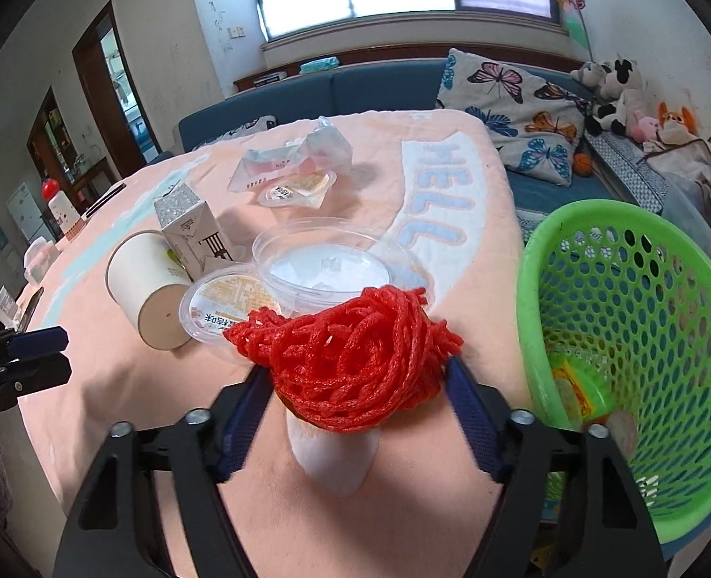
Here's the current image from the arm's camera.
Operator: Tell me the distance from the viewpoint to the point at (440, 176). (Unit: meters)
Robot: 0.27 m
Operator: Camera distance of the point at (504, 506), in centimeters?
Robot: 4 cm
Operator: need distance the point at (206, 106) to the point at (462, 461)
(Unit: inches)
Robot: 78 in
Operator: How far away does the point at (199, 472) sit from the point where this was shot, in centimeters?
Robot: 5 cm
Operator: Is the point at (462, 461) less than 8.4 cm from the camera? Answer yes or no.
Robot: no
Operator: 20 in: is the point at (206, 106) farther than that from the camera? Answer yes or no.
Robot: yes
